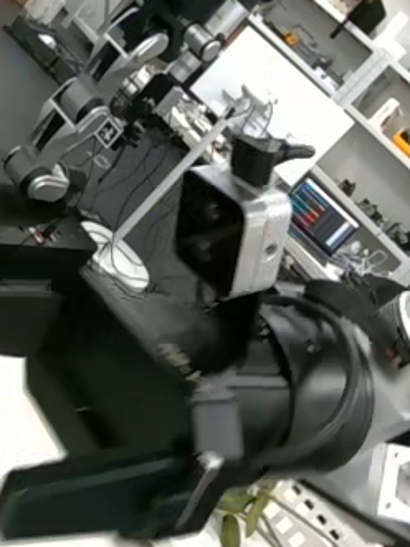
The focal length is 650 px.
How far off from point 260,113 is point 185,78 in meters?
0.600

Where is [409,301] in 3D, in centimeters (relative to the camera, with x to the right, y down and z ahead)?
(11.4, 1.5, 36.8)

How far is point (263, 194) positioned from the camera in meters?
0.239

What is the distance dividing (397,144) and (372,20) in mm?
1137

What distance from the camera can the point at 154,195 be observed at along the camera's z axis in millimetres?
2981

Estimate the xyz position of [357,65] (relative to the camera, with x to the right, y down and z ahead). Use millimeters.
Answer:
(1336, -1830, 5632)

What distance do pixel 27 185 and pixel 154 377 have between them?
2.298 metres

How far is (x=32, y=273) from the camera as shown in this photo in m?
2.536

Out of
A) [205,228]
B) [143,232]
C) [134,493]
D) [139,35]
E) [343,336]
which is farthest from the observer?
[143,232]

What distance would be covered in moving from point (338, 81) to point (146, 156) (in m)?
2.184

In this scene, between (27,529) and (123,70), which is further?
(123,70)

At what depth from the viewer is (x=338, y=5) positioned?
5.667m

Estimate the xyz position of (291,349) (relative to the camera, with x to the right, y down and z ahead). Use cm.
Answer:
(3.8, 3.3, 28.9)

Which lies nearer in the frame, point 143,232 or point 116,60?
point 116,60

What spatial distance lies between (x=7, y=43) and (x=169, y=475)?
5299 mm

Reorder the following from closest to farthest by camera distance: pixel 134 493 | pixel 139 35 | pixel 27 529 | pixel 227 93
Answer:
1. pixel 27 529
2. pixel 134 493
3. pixel 139 35
4. pixel 227 93

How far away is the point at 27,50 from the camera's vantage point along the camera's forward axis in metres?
5.063

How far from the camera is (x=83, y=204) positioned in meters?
3.445

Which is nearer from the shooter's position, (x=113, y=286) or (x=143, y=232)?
(x=113, y=286)

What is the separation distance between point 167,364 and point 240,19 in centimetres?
214.4

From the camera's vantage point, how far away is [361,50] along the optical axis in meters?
5.628

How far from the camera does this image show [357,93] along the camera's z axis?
5535mm

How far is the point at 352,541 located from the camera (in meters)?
0.886
